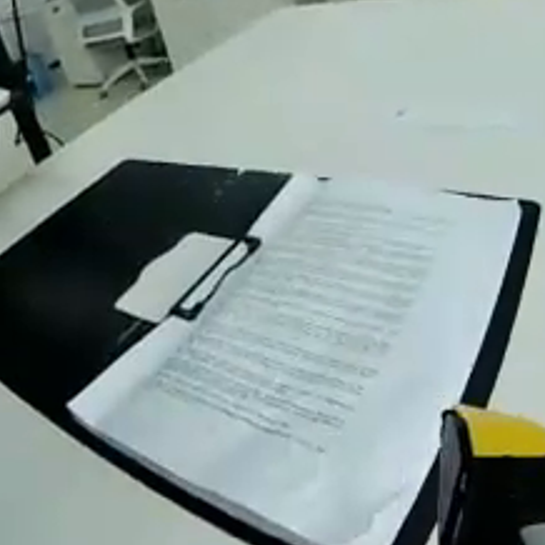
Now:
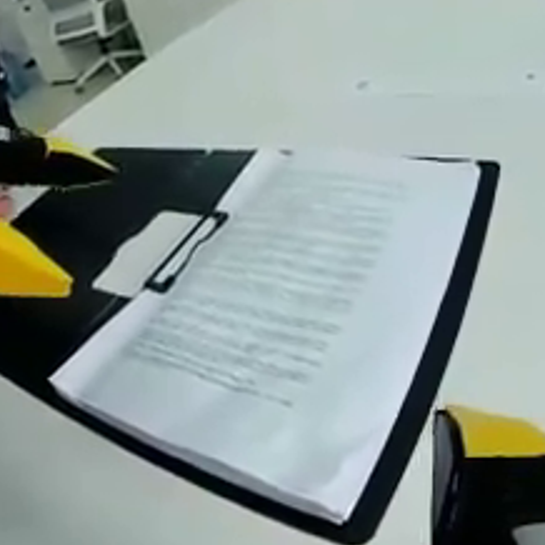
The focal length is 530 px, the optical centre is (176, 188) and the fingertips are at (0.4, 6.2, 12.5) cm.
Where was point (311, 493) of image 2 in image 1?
out of view
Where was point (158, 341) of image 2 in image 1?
[185, 373]
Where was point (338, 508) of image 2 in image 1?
out of view
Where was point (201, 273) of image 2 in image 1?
[231, 303]
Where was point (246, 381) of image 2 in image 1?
[277, 422]
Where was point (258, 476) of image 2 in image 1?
[287, 525]
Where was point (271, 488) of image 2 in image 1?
[298, 538]
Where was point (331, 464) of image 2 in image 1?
[362, 515]
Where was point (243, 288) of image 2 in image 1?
[276, 322]
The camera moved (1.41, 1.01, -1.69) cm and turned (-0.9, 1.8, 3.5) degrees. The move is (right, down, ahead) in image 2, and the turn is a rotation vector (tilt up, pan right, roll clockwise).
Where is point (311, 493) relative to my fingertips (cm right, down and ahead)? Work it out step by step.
Same point in image 1: out of view, so can't triangulate
Depth by eye ≈ 21.5 cm
Right of the camera ≈ 6.4 cm
Down from the camera ≈ 14.4 cm
From the fingertips = (right, down, depth) - fingertips = (6.4, 14.4, 21.5) - (0.4, 6.2, 12.5) = (6.0, 8.2, 9.0) cm
Between the fingers? no
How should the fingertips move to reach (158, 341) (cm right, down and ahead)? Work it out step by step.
Same point in image 1: (185, 373)
Lens distortion: too large to triangulate
Depth by eye ≈ 34.2 cm
Right of the camera ≈ -1.2 cm
Down from the camera ≈ 10.1 cm
From the fingertips = (right, down, depth) - fingertips = (-1.2, 10.1, 34.2) - (0.4, 6.2, 12.5) = (-1.6, 3.9, 21.7) cm
Between the fingers? no
